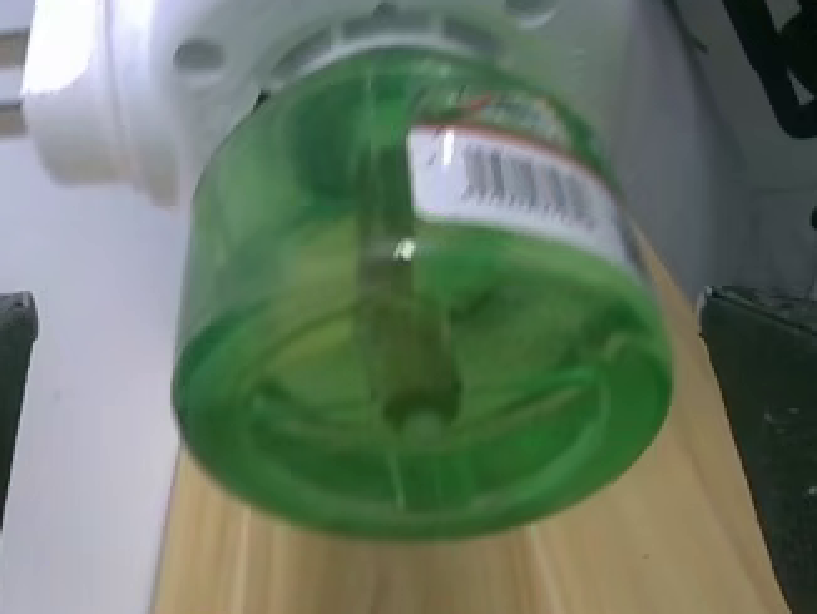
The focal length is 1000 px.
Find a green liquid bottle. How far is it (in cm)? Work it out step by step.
Position in the image: (509, 372)
Edges: (405, 537), (457, 56)
Span in the image = sqrt((457 - 405)^2 + (537 - 56)^2) = 484 px
True span ≈ 4.8 cm
Depth = focal length * true span / span in the image = 1000 * 4.8 / 484 = 9.9 cm
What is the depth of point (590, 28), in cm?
11.1
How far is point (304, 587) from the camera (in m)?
0.446
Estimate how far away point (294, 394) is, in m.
0.091
